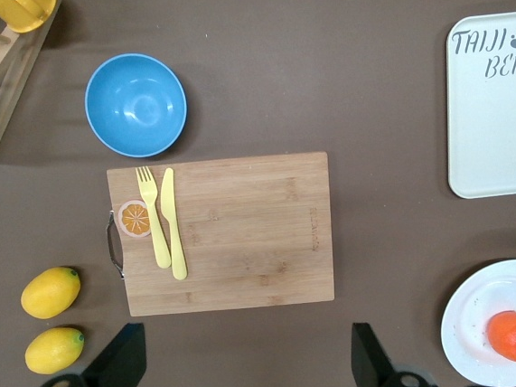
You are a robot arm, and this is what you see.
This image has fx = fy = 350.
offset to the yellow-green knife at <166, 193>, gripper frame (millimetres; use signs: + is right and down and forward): -147, -37, 365
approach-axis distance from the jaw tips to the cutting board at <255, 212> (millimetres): 373
